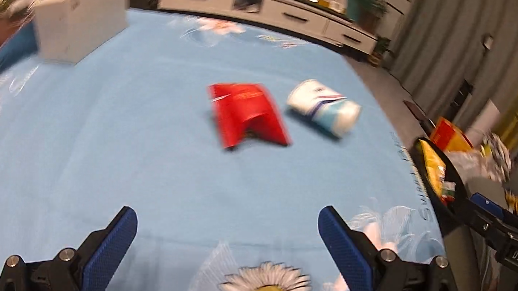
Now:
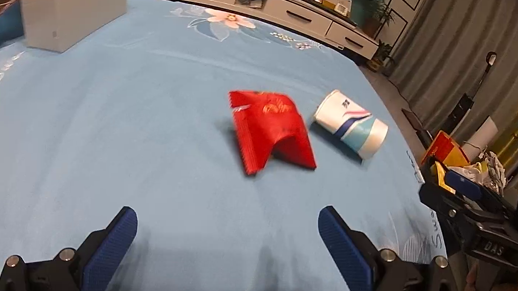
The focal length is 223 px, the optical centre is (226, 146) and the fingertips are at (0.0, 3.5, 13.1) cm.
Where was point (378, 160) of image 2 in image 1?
[357, 139]
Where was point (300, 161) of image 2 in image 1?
[273, 139]
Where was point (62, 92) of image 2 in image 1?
[77, 96]
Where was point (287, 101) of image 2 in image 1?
[258, 89]
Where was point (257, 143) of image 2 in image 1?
[232, 124]
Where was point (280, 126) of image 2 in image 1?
[249, 109]
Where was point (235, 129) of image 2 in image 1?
[217, 116]
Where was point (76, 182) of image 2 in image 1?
[89, 167]
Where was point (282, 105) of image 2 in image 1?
[252, 92]
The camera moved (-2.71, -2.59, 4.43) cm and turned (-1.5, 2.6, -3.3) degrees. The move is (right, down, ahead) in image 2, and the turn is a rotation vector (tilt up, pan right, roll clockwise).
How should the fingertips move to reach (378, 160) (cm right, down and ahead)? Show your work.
Match in image 1: (357, 139)
Lens distortion: too large to triangulate
Depth ≈ 25.4 cm
Right of the camera ≈ 20.9 cm
Down from the camera ≈ 1.9 cm
Offset = (right, down, depth) - fingertips = (20.9, 1.9, 25.4) - (0.0, 3.5, 13.1) = (20.9, -1.6, 12.3) cm
Between the fingers? no
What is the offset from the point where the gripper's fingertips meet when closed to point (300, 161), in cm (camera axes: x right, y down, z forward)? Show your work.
Match in image 1: (273, 139)
Lens distortion: small
Without the rotation = (273, 139) rotated by (1.5, -2.6, 3.3) degrees = (263, 136)
Parallax in x = 263 - 300 = -37 px
Pixels from centre = 263 - 226 = 37 px
Depth = (focal length · move right - pixels from centre · move ahead) / parallax = (223 · (-2.71) - 37 · 4.43) / (-37) = (-604.33 - 163.91) / (-37) = -768.24 / (-37) = 20.8 cm
Right of the camera ≈ 7.2 cm
Down from the camera ≈ 1.5 cm
Offset = (right, down, depth) - fingertips = (7.2, 1.5, 20.8) - (0.0, 3.5, 13.1) = (7.2, -2.0, 7.7) cm
Between the fingers? no
